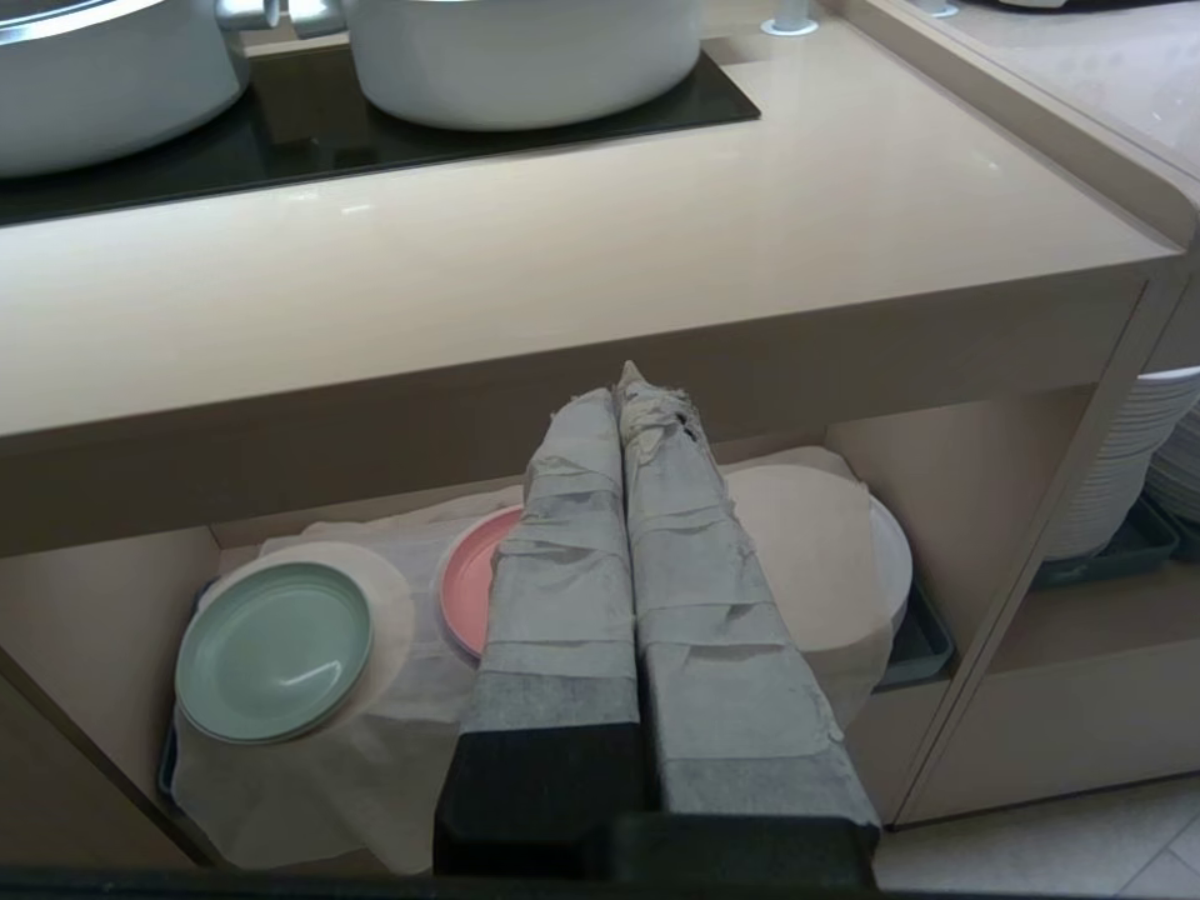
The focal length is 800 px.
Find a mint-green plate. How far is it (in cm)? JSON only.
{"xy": [274, 654], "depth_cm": 78.7}
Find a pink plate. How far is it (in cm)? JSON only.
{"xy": [468, 564], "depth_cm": 83.9}
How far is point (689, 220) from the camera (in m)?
0.527
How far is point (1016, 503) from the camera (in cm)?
65.6
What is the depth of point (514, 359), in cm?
43.7
